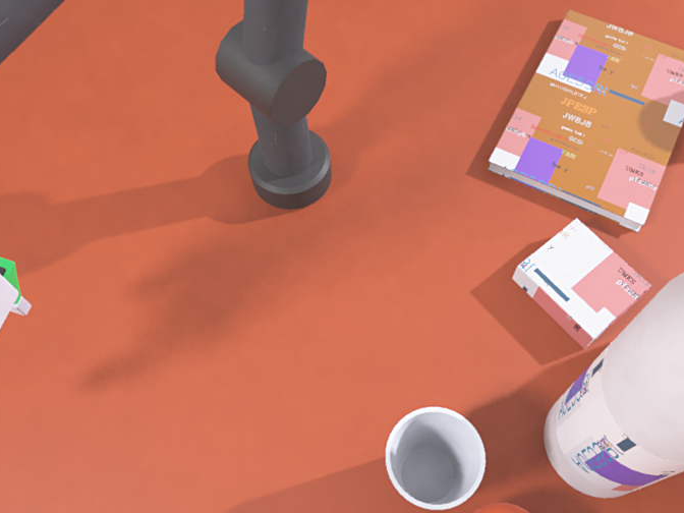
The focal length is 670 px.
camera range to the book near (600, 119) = 65.4 cm
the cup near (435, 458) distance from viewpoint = 52.6 cm
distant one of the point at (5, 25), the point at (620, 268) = the point at (620, 268)
